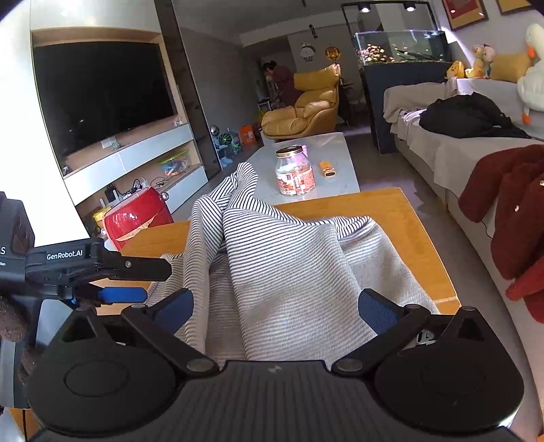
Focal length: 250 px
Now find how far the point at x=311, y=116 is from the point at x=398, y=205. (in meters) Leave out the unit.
2.05
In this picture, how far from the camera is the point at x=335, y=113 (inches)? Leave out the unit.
90
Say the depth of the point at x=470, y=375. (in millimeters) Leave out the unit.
40
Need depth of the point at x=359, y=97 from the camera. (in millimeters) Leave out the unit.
4393
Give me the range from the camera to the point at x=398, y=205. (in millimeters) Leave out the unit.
363
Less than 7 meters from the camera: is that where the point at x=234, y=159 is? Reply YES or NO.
YES.
